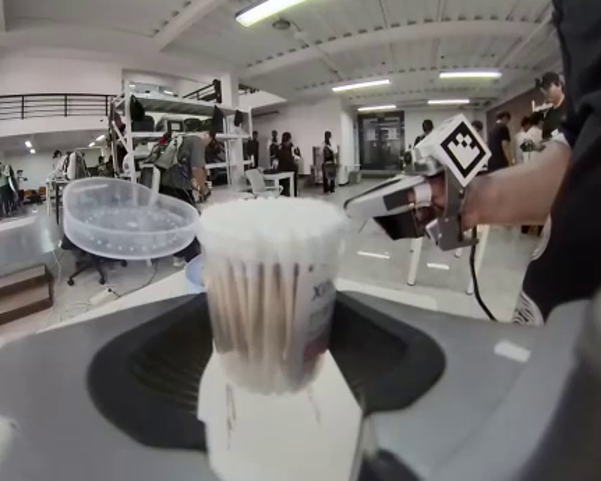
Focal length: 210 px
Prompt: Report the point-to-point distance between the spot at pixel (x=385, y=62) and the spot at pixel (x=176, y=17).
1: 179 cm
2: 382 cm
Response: 2

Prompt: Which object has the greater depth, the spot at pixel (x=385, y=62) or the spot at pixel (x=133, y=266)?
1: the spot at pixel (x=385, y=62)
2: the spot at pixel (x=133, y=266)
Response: 1

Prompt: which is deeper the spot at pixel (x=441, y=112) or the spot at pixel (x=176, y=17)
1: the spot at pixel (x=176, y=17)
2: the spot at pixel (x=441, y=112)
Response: 2

